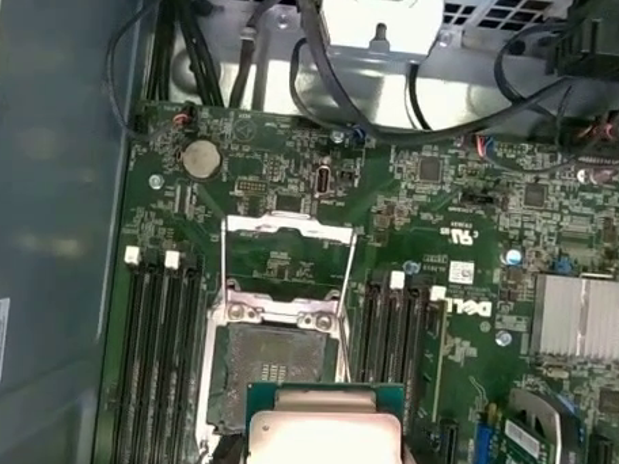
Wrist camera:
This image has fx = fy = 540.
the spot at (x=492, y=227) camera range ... 0.29 m
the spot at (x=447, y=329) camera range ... 0.29 m
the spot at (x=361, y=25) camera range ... 0.21 m
